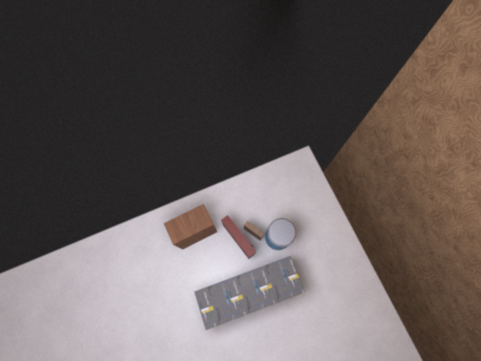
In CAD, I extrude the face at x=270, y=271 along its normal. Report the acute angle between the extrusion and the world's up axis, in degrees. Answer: 0
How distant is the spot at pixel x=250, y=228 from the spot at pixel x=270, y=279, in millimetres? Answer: 141
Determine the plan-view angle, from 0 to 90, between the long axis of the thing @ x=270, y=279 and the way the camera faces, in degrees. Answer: 71
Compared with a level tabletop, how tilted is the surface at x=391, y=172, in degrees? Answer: 90
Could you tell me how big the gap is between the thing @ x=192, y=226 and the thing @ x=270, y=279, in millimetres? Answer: 120
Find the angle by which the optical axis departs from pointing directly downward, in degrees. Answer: 17
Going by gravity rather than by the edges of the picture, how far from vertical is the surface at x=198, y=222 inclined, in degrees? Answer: 90
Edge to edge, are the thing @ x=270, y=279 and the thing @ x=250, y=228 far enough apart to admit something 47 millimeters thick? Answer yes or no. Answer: Yes.
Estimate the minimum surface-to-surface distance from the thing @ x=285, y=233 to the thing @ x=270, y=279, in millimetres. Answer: 25
